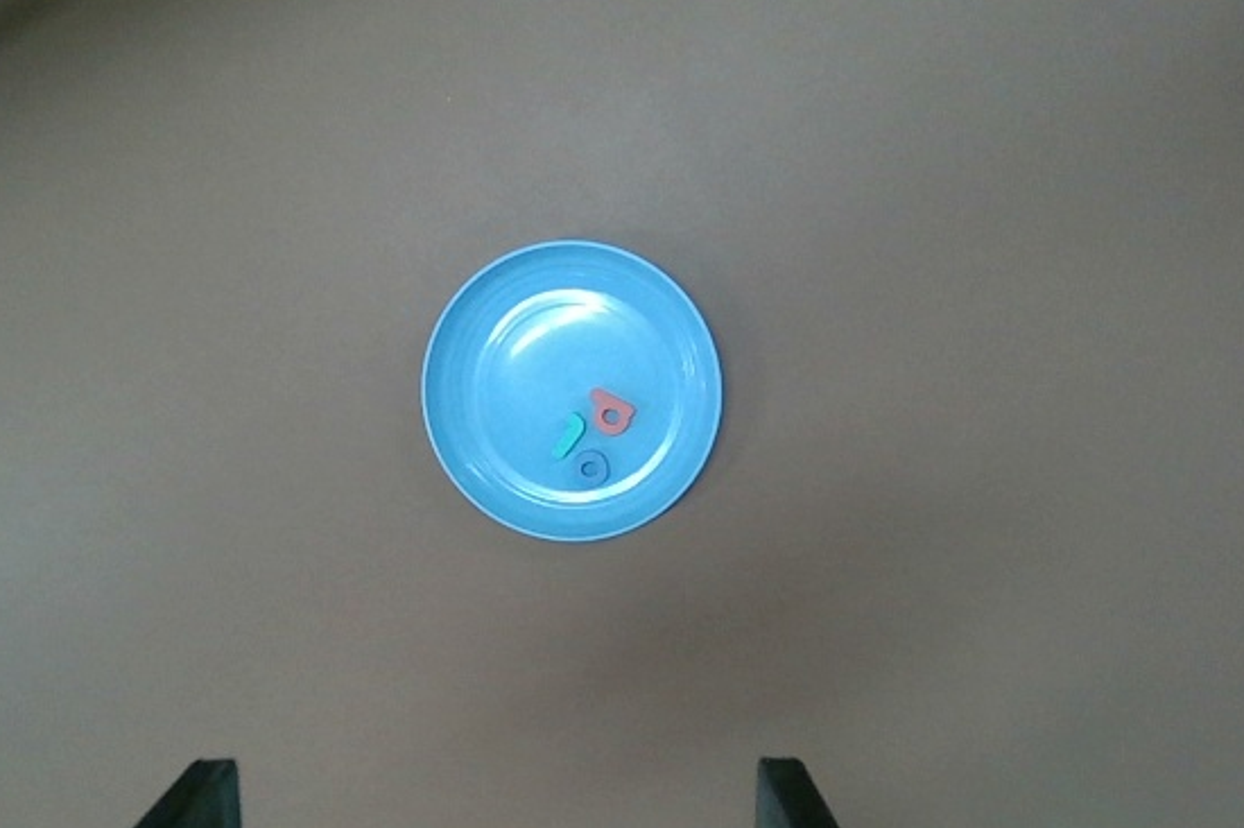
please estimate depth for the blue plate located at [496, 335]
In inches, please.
around 23.3in
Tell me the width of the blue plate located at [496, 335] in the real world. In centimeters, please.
around 20.0cm
